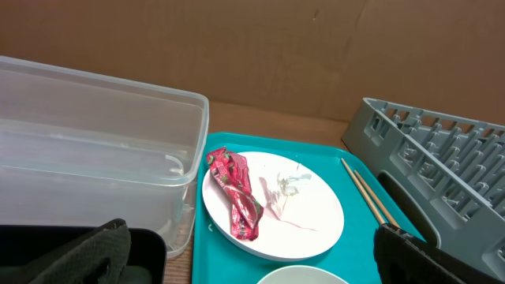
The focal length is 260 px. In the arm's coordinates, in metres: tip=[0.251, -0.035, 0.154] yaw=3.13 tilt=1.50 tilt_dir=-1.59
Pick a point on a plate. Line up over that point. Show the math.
Plate: at (314, 213)
Where the gripper would land: below the picture
Error right in the picture ≈ 0.121 m
Error up in the picture ≈ 0.183 m
Picture right, in the arm's axes = (cos(yaw), sin(yaw)) = (cos(3.13), sin(3.13)) = (-1.000, 0.012)
Picture up, in the arm's axes = (-sin(yaw), cos(yaw)) = (-0.012, -1.000)
Move = error right · picture right + error up · picture up = 0.121 · (-1.000, 0.012) + 0.183 · (-0.012, -1.000) = (-0.123, -0.182) m
New position = tip + move = (0.251, -0.035) + (-0.123, -0.182) = (0.128, -0.217) m
Distance to move = √((-0.123)² + (-0.182)²) = 0.220 m
Lined up before the move (within 0.02 m)? 0.220 ≥ 0.02, so no
